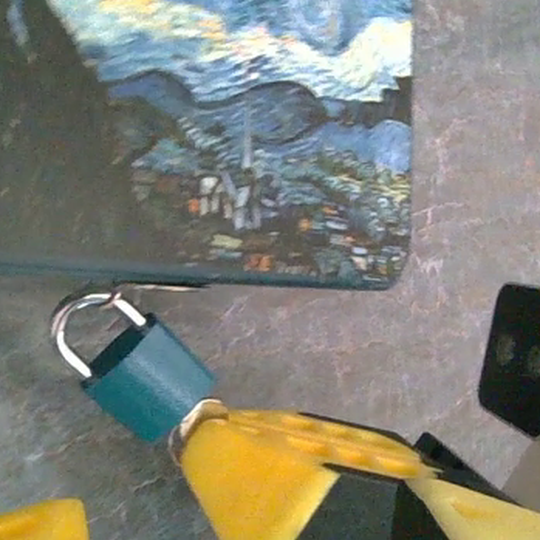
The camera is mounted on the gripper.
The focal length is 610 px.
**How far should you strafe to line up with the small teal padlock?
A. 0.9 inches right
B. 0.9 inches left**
B. 0.9 inches left

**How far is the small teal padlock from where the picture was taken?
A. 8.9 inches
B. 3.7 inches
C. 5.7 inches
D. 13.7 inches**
C. 5.7 inches

